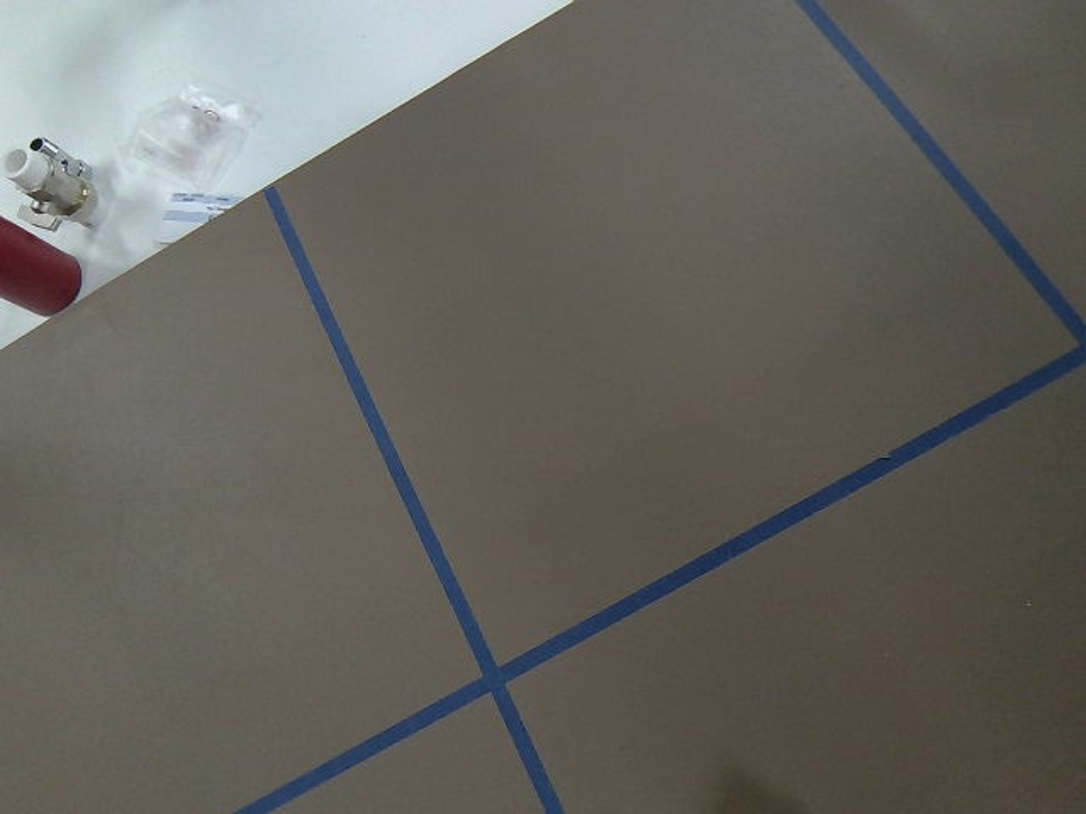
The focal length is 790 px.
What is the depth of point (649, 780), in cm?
44.8
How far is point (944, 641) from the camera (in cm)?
43.3
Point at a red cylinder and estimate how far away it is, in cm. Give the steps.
Location: (39, 275)
Edge pixels: (13, 301), (46, 242)
Span in pixels = √((46 - 13)² + (301 - 242)²) = 68 px
True span ≈ 5.9 cm
Depth = focal length × true span / span in pixels = 790 × 5.9 / 68 = 68.5 cm
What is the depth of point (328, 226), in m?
0.582
